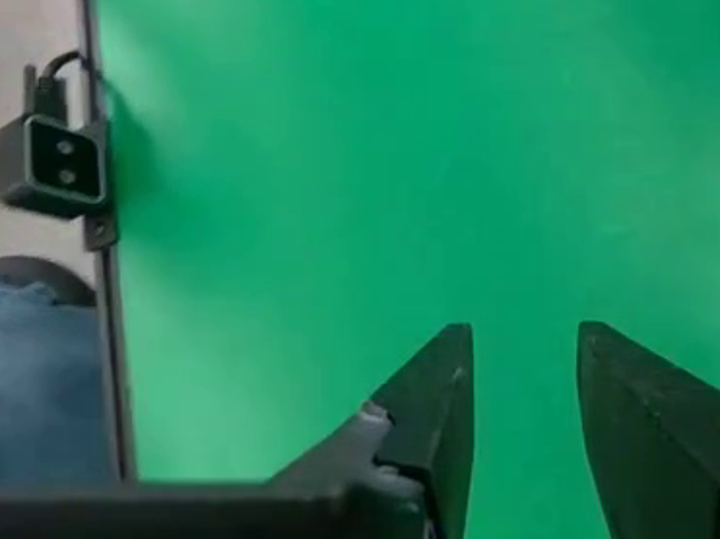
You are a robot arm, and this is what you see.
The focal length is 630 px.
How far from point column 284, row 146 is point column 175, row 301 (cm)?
10.3
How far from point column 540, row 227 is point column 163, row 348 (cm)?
21.3
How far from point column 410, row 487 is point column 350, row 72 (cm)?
30.0
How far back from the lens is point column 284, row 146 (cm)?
34.5
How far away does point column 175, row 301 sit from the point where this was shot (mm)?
363
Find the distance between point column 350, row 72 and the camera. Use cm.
33.2
